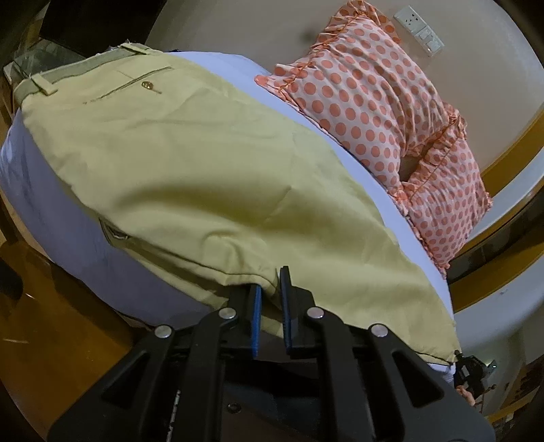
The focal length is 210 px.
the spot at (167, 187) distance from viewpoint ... 10 cm
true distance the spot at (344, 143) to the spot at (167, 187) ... 44 cm
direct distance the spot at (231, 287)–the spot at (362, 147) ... 46 cm
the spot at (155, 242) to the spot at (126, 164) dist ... 5 cm
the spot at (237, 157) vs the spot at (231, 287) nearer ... The spot at (231, 287)
